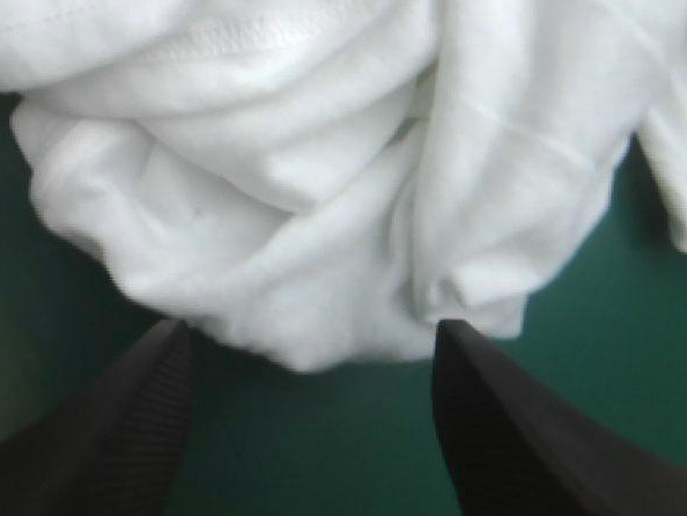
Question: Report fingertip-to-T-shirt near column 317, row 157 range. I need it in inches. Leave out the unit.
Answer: 2.0

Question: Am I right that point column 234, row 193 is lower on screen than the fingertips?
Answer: no

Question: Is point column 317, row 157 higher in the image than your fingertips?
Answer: yes

